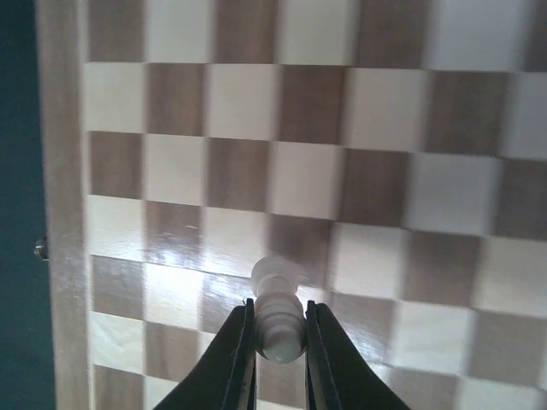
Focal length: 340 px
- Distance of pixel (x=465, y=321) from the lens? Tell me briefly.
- The depth of pixel (x=465, y=321) is 13.6 cm.
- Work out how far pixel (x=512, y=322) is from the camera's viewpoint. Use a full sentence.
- From the look of it, pixel (x=512, y=322) is 13.2 cm from the camera.
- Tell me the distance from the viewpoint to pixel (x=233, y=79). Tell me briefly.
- Along the camera's viewing axis, pixel (x=233, y=79) is 13.9 cm out.
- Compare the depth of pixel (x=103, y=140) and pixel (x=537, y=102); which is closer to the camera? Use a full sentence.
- For pixel (x=103, y=140) versus pixel (x=537, y=102), closer to the camera is pixel (x=537, y=102).
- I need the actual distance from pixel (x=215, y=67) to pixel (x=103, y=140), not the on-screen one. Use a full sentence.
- The real-world distance between pixel (x=215, y=67) and pixel (x=103, y=140) is approximately 6.4 cm.
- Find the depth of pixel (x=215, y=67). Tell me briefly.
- The depth of pixel (x=215, y=67) is 14.0 cm.
